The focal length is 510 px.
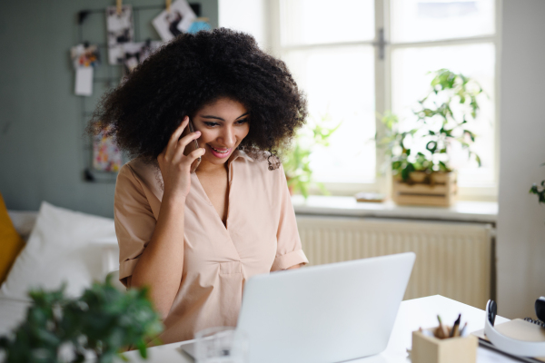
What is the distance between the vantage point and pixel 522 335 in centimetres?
101

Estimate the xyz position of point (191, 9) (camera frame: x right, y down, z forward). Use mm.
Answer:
(-411, -871, 2576)

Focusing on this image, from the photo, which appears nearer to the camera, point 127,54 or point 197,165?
point 197,165

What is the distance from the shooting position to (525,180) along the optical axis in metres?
2.01

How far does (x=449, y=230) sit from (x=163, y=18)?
1747mm

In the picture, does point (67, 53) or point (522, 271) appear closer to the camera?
point (522, 271)

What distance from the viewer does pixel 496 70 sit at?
2.48 m

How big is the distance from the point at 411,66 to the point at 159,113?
178 cm

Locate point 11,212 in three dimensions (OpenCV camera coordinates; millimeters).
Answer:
(-1490, 179, 2904)

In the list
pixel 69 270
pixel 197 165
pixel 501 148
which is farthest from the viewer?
pixel 69 270

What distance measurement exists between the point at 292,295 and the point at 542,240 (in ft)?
5.11

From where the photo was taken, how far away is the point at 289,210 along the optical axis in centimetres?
150

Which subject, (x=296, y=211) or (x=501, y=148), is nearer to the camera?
(x=501, y=148)

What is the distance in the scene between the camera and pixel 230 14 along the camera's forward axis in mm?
2631

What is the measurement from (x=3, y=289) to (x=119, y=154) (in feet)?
2.91

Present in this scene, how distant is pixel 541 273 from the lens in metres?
2.02

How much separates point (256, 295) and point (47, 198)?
2.55m

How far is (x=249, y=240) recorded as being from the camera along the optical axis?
1363mm

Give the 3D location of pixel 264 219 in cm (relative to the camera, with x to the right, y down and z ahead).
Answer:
(-2, 11, 143)

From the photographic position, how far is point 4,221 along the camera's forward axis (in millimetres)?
2684

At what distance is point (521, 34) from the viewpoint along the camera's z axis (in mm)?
1961

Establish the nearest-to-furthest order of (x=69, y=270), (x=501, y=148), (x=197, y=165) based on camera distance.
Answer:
(x=197, y=165)
(x=501, y=148)
(x=69, y=270)

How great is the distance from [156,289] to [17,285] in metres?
1.65
